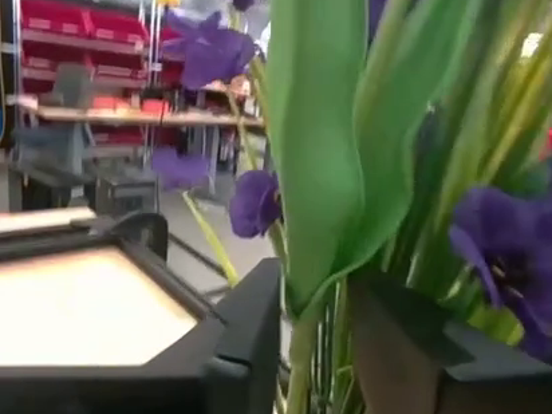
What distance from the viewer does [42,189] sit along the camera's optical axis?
1970 millimetres

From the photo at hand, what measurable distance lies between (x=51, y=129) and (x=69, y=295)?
3073 mm

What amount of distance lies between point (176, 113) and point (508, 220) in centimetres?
320.2

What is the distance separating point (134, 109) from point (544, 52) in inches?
121.25

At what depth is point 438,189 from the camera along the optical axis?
0.092m

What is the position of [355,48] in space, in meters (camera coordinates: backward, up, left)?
(-0.080, 0.030, -0.015)

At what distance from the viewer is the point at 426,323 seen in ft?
0.232

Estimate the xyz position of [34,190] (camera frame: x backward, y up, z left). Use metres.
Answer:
(-2.008, 0.077, 1.141)

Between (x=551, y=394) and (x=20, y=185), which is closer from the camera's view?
(x=551, y=394)

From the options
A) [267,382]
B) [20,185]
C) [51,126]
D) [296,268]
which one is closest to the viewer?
[267,382]

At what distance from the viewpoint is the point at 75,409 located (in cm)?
3.5

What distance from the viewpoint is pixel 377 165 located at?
3.51 inches

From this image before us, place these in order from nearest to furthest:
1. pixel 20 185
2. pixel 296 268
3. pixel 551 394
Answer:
pixel 551 394 → pixel 296 268 → pixel 20 185

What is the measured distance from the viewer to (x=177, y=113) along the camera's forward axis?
3121mm

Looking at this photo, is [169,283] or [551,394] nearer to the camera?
[551,394]

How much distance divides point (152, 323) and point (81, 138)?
2.861m

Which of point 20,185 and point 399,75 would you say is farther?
point 20,185

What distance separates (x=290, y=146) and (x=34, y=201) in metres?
2.250

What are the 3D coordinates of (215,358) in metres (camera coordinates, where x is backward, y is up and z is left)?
(-0.059, -0.020, 0.008)

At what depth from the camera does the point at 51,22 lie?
332.8cm

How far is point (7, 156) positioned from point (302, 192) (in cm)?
396.1

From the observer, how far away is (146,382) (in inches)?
1.33

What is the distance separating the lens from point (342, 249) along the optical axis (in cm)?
9.3
